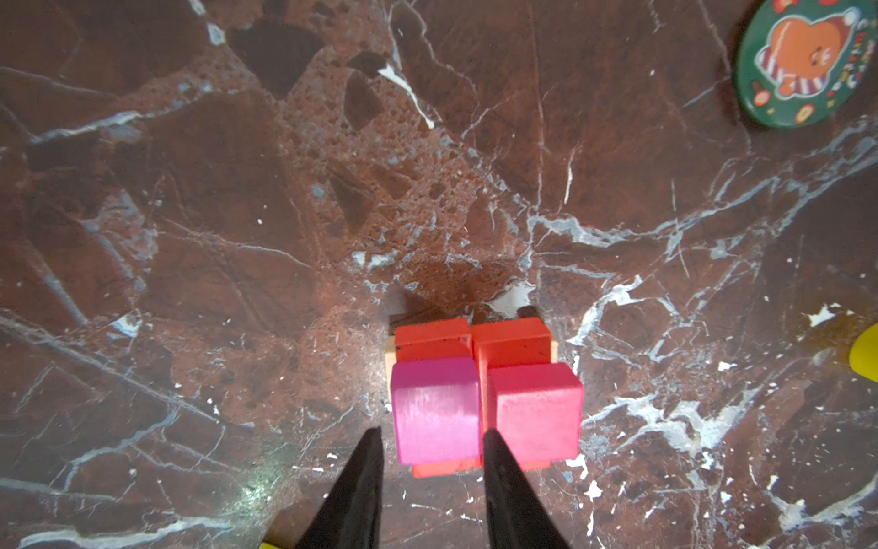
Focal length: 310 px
Question: If the image were flipped top to bottom before planning, on which side, left or right, would the green round badge appear?
Answer: Right

Question: Which is horizontally closer to the image's right edge, the purple-magenta cube at (434, 387) or the green round badge?
Answer: The green round badge

